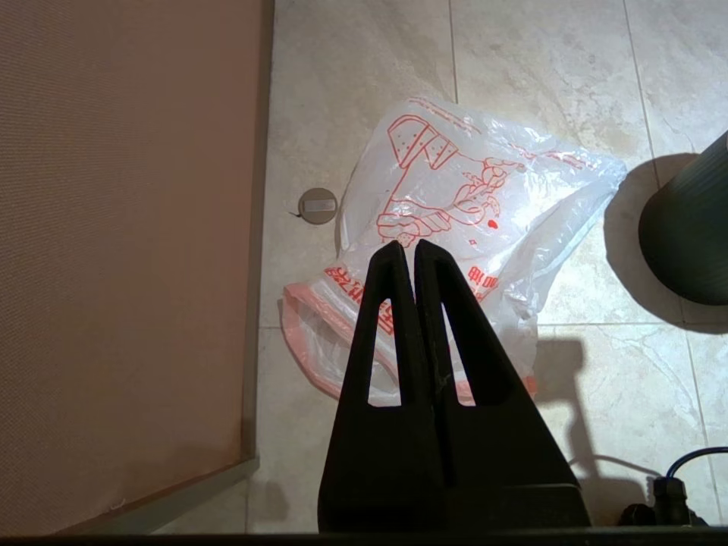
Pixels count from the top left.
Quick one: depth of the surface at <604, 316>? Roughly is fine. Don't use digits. Seventy centimetres
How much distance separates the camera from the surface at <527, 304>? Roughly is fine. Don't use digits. Sixty-three centimetres
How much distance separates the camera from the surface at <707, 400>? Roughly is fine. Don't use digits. Sixty-seven centimetres
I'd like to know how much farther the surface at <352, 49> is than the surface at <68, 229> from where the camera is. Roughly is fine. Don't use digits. Fifty-three centimetres
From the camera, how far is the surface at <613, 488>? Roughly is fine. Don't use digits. Sixty-four centimetres
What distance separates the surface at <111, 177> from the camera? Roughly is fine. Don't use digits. Thirty-four centimetres
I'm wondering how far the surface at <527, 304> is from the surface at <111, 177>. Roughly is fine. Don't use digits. Forty-nine centimetres
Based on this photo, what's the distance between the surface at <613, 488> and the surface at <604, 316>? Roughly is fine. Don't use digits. Twenty-three centimetres
